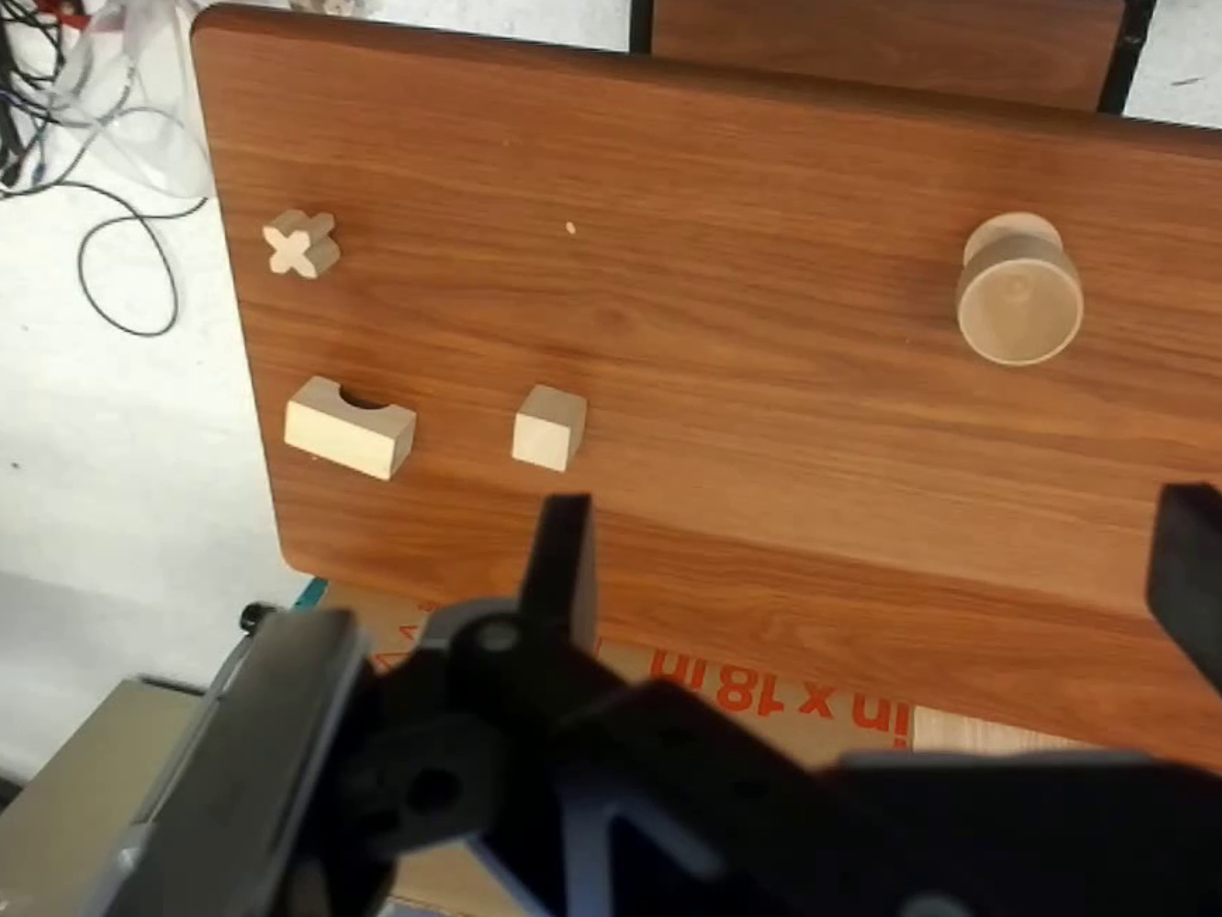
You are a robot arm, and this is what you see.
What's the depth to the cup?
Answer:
Measured from the camera, the cup is 40.4 cm away.
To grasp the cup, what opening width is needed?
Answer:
The physical width of the cup comes out to 4.6 cm.
